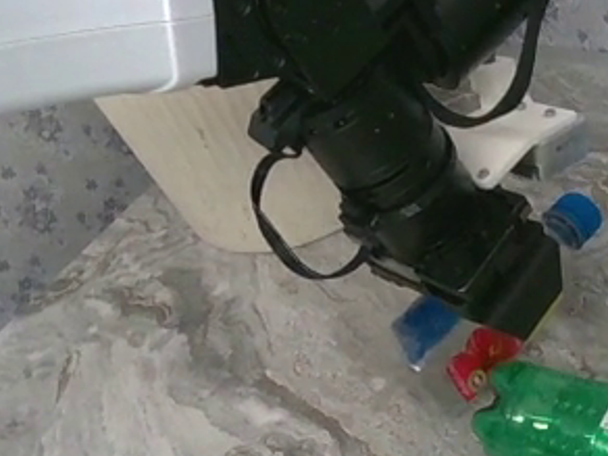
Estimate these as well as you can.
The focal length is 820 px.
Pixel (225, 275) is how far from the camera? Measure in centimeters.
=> The depth of pixel (225, 275) is 64.8 centimetres.
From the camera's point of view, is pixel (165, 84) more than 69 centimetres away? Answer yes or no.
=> no
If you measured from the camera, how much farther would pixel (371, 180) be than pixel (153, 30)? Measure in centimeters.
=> In this image, pixel (371, 180) is behind pixel (153, 30) by roughly 7.7 centimetres.
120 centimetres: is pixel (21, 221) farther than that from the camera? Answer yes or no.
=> no
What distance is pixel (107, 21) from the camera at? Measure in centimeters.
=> The z-distance from the camera to pixel (107, 21) is 28.1 centimetres.
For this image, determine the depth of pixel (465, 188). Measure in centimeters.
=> The distance between the lens and pixel (465, 188) is 39.2 centimetres.
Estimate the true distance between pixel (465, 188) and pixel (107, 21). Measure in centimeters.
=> The distance separating pixel (465, 188) and pixel (107, 21) is roughly 18.8 centimetres.
